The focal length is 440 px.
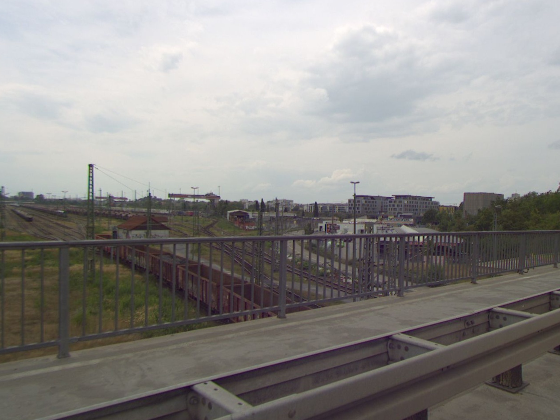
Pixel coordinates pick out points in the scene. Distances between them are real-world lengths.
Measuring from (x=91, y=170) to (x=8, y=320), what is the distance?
68.8ft

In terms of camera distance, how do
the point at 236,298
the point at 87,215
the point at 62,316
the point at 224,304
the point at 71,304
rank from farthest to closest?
the point at 87,215 → the point at 71,304 → the point at 62,316 → the point at 224,304 → the point at 236,298

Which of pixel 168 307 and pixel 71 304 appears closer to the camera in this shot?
pixel 168 307

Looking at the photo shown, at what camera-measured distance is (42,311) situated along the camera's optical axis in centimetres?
4232

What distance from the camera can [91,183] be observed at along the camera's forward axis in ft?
181

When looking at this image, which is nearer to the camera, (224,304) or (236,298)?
(236,298)

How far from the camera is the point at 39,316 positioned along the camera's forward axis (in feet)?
133

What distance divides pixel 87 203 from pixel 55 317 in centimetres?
1867

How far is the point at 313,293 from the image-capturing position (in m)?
51.1

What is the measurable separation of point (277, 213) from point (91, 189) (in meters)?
26.3

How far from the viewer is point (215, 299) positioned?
1575 inches

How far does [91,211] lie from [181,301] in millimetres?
17141

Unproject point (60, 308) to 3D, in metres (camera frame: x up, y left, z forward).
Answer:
(-8.91, 20.44, 43.65)

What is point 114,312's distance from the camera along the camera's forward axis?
4180cm

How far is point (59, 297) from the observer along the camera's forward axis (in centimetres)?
4867

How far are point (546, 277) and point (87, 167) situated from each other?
5429 centimetres

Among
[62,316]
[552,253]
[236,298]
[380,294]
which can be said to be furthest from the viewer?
[380,294]

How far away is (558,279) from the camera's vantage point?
8.78 m

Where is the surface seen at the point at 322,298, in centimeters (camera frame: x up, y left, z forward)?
(-922, -467, 4710)

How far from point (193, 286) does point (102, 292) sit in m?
10.5

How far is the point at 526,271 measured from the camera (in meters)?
9.71

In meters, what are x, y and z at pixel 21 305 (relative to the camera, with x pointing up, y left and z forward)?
(-8.85, 24.67, 45.10)

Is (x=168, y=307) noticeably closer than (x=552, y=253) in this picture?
No
